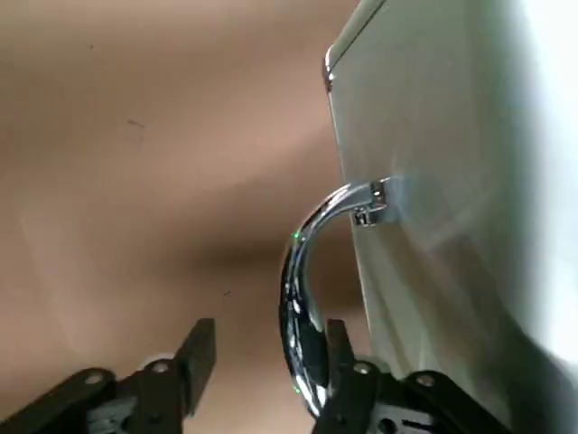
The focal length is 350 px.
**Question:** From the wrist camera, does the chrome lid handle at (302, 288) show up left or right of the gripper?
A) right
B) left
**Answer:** A)

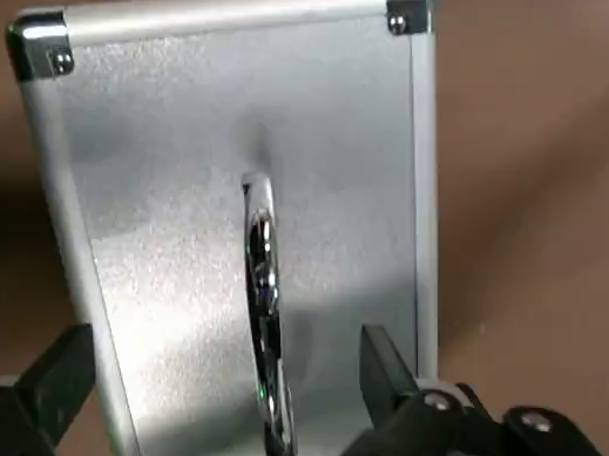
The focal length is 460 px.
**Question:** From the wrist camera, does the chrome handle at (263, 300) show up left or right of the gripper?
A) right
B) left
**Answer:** A)

